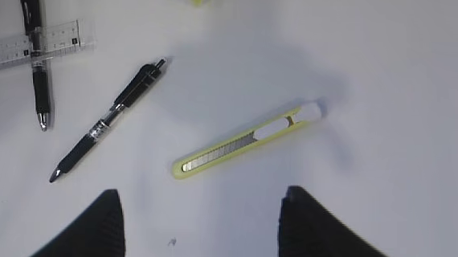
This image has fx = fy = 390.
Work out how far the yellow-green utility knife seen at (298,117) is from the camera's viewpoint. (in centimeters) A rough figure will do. 30 centimeters
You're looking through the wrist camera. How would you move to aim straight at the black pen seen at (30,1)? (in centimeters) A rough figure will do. 15 centimeters left, 2 centimeters up
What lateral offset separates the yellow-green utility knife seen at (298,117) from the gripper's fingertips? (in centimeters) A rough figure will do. 8 centimeters right
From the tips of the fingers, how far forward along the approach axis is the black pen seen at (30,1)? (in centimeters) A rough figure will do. 29 centimeters
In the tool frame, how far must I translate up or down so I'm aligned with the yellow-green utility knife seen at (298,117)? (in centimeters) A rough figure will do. 5 centimeters down
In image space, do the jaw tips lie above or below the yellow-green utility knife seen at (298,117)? below
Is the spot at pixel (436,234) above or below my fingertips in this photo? below
